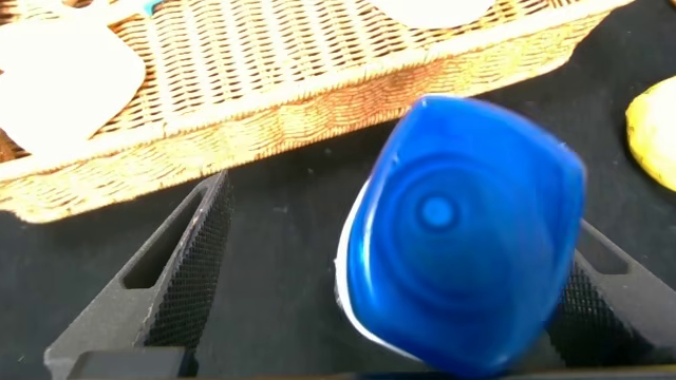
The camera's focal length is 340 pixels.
Please tell me the depth of the spot at 41,37 as seen from the camera.
9 inches
Please tell me the depth of the spot at 563,318 as seen from the camera.
3 inches
Please tell me the depth of the spot at 166,250 as seen from the camera.
3 inches
Please tell me the depth of the spot at 45,317 as seen from the camera.
8 inches
